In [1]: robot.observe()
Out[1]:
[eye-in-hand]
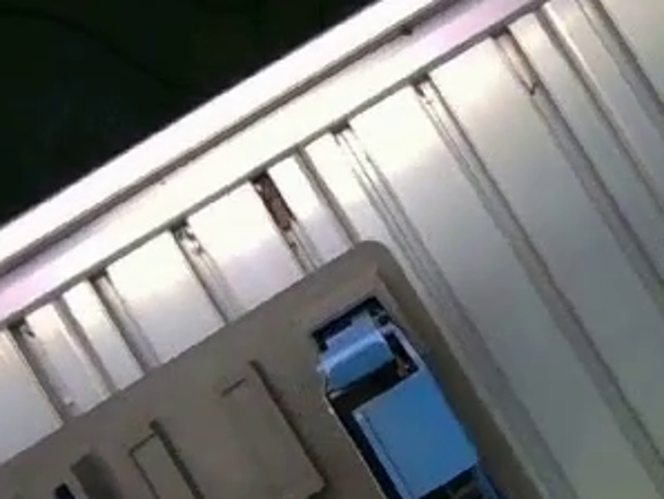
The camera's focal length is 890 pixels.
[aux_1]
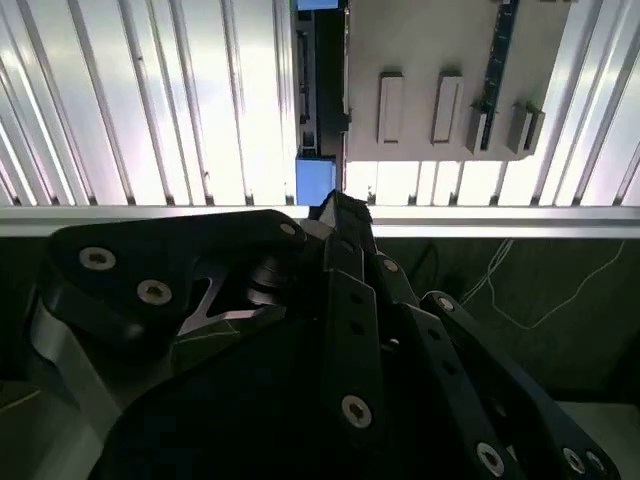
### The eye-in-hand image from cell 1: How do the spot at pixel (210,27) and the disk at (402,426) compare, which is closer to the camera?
disk at (402,426)

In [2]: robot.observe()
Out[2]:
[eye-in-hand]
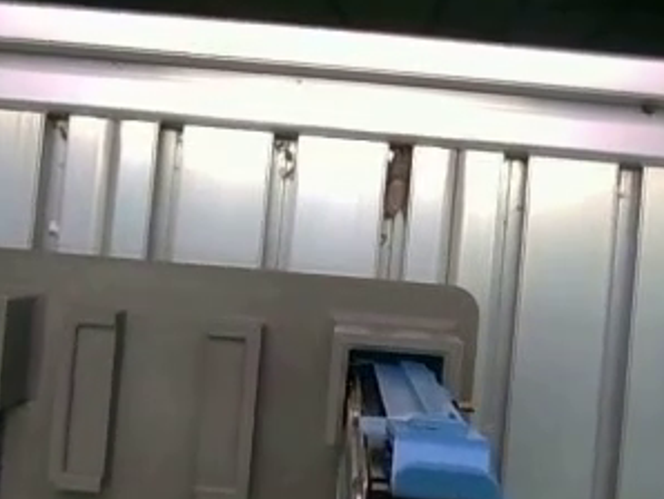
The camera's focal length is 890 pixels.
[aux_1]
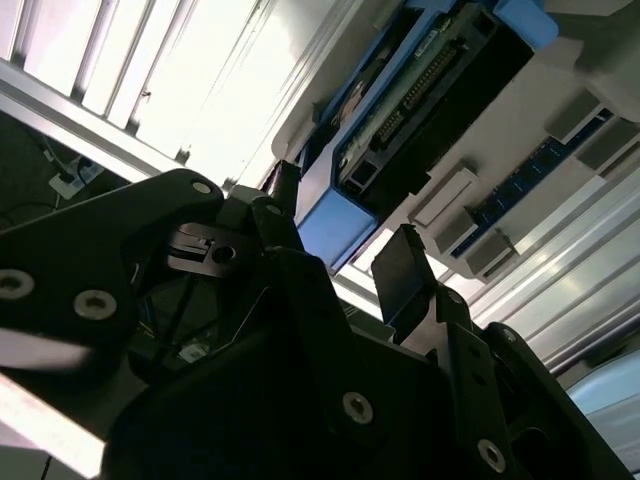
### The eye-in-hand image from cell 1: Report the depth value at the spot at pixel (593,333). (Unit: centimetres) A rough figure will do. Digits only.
37

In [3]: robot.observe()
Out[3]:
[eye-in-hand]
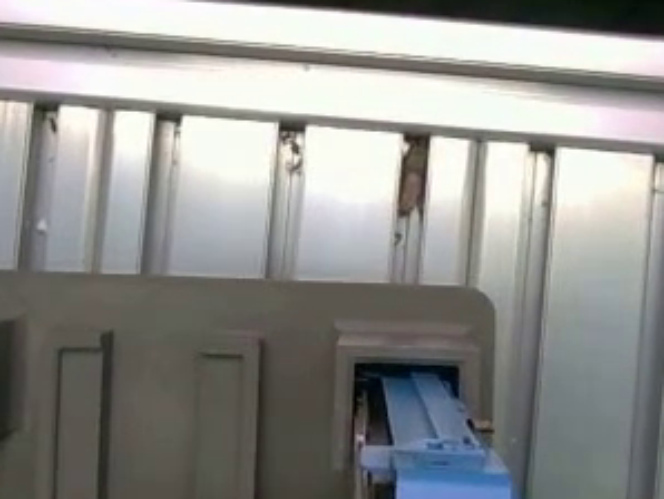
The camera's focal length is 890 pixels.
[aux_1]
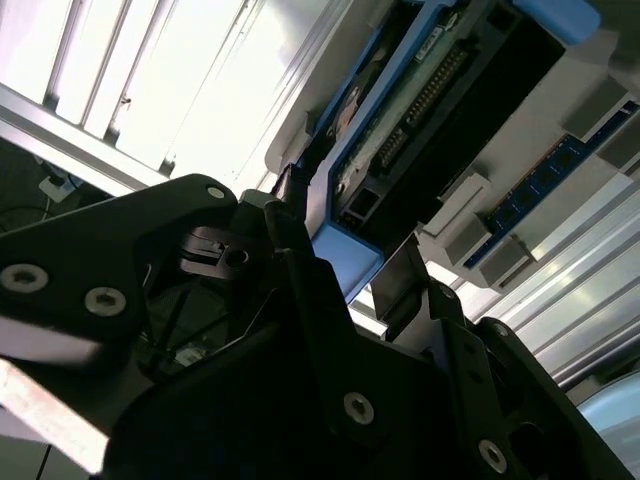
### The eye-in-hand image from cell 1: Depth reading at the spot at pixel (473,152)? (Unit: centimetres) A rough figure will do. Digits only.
38

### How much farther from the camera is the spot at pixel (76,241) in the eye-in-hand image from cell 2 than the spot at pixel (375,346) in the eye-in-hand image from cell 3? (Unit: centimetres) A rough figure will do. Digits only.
8

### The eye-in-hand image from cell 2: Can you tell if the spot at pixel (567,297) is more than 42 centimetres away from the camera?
nope

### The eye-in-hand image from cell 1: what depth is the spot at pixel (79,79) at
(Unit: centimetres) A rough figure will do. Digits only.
122

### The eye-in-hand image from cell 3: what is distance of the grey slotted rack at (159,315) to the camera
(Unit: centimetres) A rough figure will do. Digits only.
27

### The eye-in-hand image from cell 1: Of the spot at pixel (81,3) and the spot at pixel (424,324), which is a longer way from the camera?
spot at pixel (81,3)

